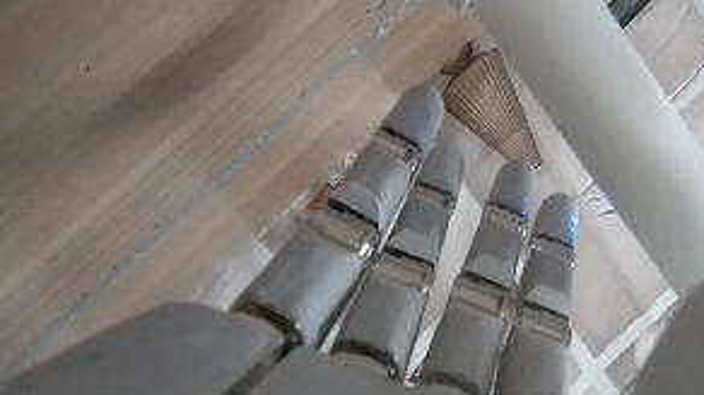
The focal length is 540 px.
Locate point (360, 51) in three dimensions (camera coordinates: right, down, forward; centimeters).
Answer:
(0.7, -6.7, 28.6)

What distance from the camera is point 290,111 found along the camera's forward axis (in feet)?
0.939

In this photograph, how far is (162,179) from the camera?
236 millimetres

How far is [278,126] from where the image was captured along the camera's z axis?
290mm

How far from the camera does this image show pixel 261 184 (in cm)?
37.6

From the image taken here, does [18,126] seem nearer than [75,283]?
Yes

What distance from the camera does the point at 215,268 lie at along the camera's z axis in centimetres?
53.0

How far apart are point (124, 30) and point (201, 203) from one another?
6.86 inches

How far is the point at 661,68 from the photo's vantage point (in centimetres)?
51.8

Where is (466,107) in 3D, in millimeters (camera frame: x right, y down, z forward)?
(117, -84, 541)

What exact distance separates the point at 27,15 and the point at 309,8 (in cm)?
10.0

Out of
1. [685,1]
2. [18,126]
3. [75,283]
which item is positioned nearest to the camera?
[18,126]

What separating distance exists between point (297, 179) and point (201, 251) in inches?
3.80

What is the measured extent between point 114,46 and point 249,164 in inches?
6.64

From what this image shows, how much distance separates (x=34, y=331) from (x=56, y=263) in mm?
70

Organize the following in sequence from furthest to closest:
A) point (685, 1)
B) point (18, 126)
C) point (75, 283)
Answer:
point (685, 1)
point (75, 283)
point (18, 126)

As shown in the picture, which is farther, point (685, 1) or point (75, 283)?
point (685, 1)

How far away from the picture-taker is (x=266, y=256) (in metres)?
0.566

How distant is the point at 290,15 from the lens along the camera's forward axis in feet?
0.639

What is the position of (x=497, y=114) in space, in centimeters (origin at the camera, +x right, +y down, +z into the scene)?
(14.9, -7.8, 53.7)

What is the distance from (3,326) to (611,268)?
49.8 cm

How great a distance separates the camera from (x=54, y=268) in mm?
232
